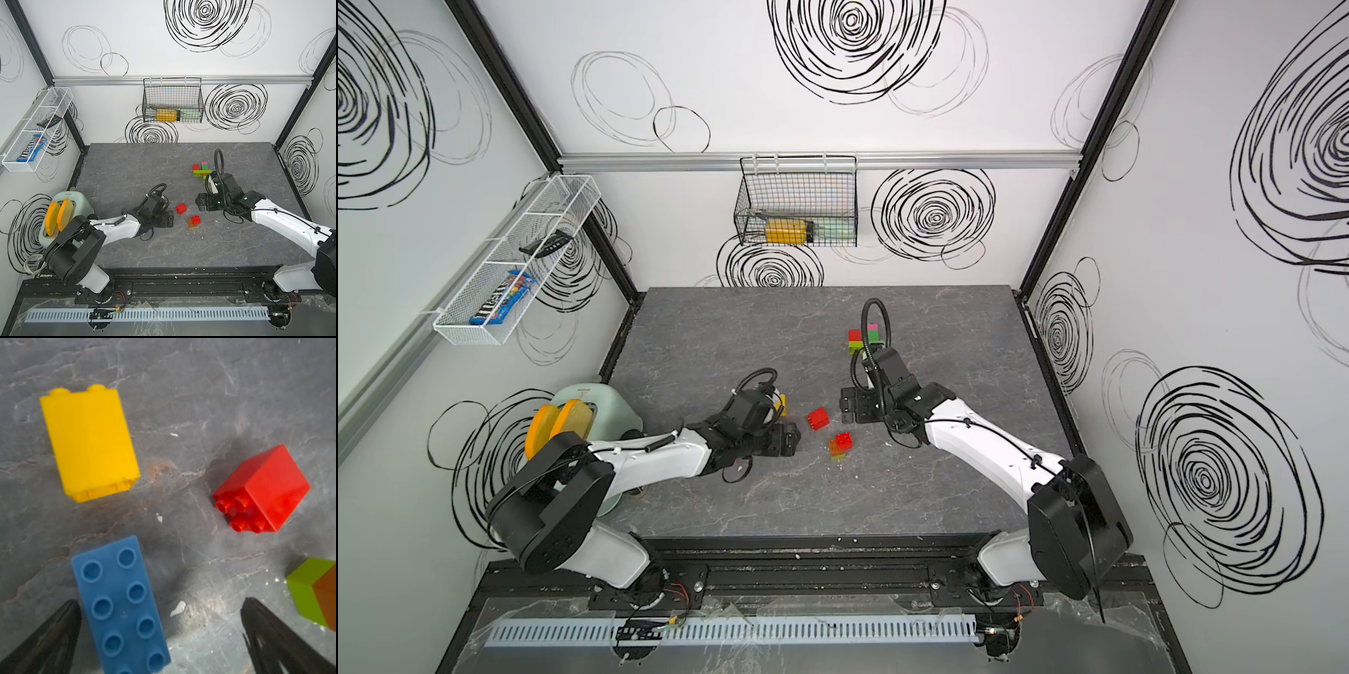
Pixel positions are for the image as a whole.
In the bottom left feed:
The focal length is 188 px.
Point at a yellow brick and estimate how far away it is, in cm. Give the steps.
Pixel: (91, 443)
Edge pixels: (53, 449), (128, 429)
Span in the image = √((128 - 53)² + (449 - 429)²) = 78 px
True span ≈ 3.3 cm
Distance = focal length · true span / span in the image = 188 · 3.3 / 78 = 8.0 cm
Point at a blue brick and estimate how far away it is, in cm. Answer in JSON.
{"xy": [122, 605], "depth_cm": 8.1}
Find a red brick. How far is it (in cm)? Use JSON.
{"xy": [265, 489], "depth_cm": 10.5}
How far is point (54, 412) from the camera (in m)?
0.079
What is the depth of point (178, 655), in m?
0.116
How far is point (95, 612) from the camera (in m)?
0.077
